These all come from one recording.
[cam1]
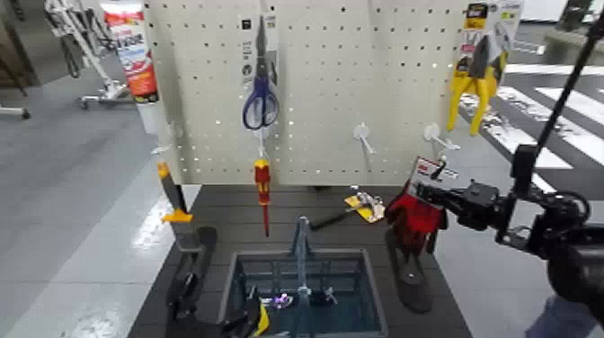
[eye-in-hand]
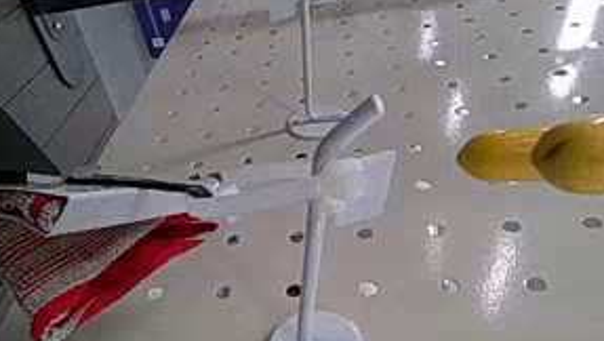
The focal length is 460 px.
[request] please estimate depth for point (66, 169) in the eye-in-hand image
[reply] 65.3 cm
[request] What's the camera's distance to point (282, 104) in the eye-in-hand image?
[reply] 29.0 cm
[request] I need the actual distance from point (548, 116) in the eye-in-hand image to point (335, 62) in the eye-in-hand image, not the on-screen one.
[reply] 13.7 cm
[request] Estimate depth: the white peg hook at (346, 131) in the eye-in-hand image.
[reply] 9.0 cm
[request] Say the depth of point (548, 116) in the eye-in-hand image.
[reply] 24.7 cm
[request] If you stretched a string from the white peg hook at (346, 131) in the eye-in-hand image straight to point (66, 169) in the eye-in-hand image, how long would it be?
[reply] 67.1 cm
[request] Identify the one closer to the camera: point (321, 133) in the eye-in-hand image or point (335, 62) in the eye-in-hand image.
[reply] point (321, 133) in the eye-in-hand image
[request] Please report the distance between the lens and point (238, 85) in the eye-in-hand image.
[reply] 31.9 cm
